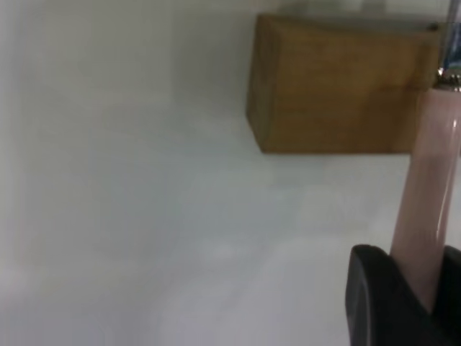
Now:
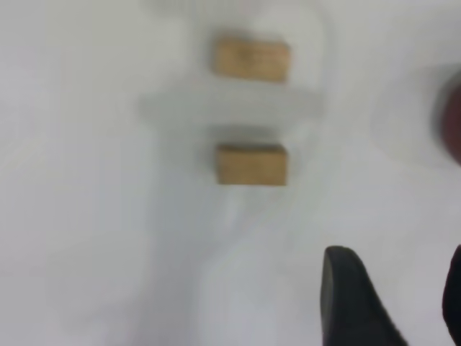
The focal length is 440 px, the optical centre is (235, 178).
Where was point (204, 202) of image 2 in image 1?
[217, 182]
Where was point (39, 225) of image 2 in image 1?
out of view
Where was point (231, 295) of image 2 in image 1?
out of view
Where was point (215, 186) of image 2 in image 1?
[246, 141]
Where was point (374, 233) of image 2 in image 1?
out of view
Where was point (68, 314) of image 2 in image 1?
out of view
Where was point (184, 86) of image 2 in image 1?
out of view
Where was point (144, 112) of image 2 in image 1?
out of view
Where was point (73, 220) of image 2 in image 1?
out of view
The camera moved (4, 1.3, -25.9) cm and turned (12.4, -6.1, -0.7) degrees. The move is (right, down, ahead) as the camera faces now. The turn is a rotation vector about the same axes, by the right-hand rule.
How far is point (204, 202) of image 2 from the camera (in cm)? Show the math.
In image 1: (217, 182)
Lens distortion: small
Corrected for the turn = (217, 182) rotated by (-12.4, 6.1, 0.7) degrees = (264, 279)
Disparity in y = 279 − 202 = 77 px
Pixels from centre = 279 − 178 = 101 px
Depth = (focal length × move down − pixels from centre × move ahead) ÷ disparity = (440 × 1.3 − 101 × (-25.9)) ÷ 77 = (572 − (-2615.9)) ÷ 77 = 3187.9 ÷ 77 = 41.4 cm
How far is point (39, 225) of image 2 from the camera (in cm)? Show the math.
In image 1: out of view, so can't triangulate
Depth by eye ≈ 41.5 cm
